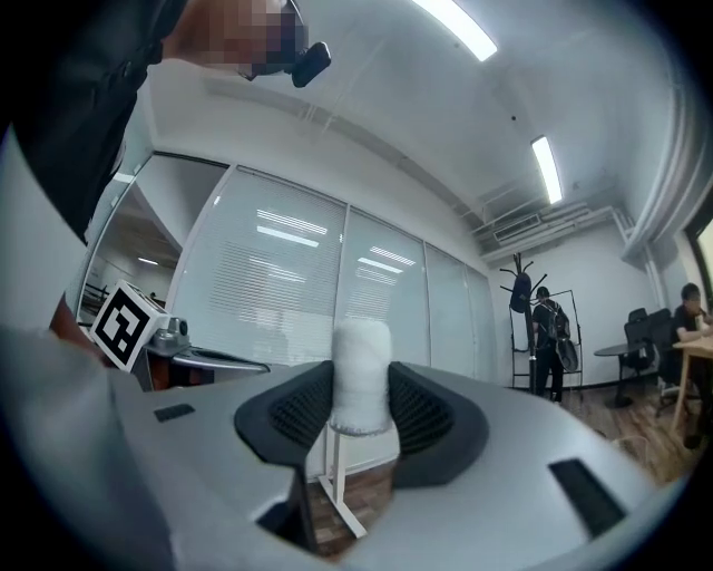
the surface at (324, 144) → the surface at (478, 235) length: 126.0 in.
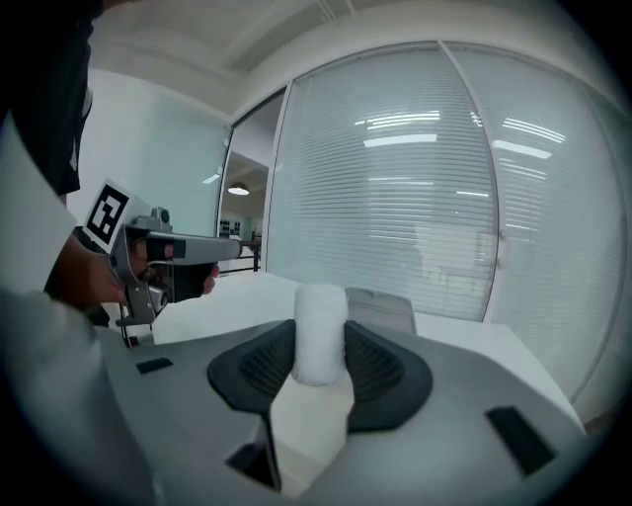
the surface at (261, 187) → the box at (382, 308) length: 131.3 in.
